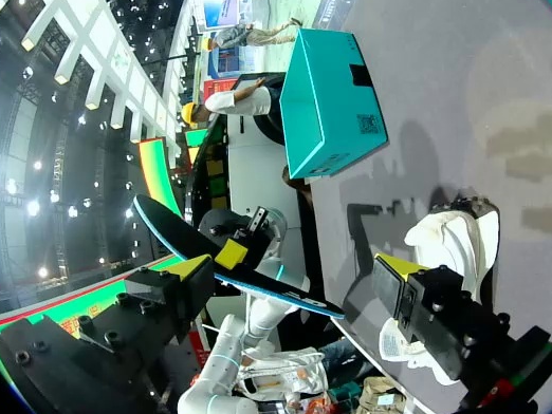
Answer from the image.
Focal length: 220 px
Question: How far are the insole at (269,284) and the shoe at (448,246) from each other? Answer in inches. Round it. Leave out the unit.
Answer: 8

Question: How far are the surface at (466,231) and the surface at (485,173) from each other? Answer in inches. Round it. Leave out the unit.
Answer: 3

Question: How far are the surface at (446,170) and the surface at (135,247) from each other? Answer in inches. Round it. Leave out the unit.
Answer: 294

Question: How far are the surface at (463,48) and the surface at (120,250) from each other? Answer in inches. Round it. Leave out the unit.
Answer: 284

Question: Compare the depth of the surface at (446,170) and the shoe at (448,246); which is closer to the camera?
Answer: shoe at (448,246)

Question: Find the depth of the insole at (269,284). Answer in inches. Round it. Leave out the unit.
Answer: 9

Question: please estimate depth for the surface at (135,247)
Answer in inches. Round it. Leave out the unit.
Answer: 234

